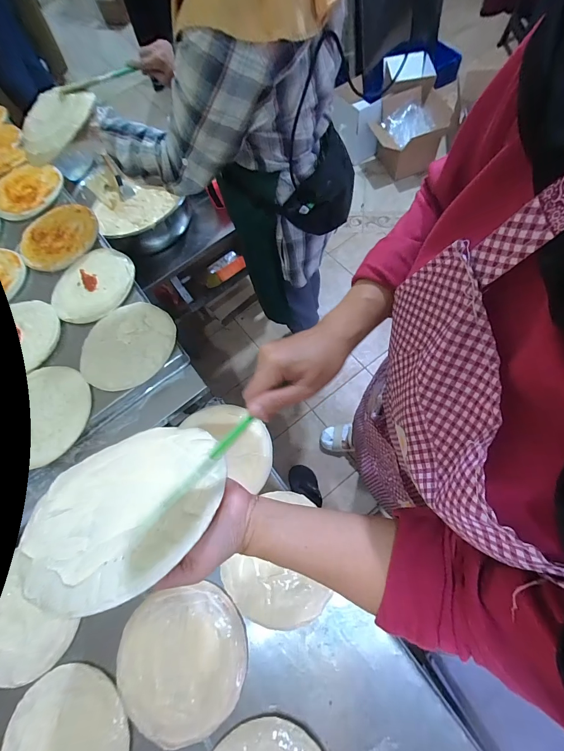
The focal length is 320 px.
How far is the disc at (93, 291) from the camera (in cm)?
75.0
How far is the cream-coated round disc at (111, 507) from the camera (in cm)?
31.6
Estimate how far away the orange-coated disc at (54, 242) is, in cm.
83.3
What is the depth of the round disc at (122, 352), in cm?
66.6
